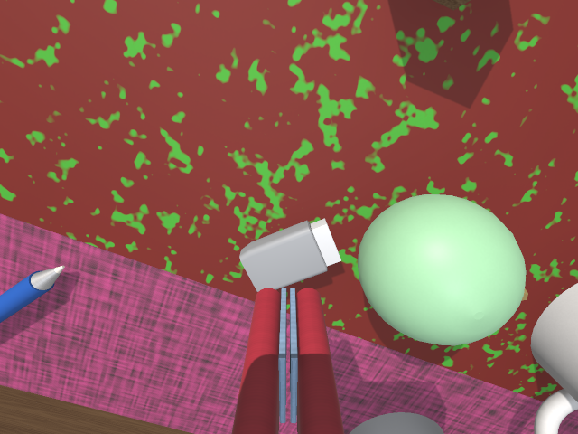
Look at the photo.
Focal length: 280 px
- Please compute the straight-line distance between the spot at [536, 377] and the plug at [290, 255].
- 18.9 cm
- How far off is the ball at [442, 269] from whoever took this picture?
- 8.7 cm
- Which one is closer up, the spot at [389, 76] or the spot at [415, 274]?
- The spot at [415, 274]
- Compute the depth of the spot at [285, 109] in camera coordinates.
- 12.0 cm
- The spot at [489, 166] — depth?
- 13.1 cm
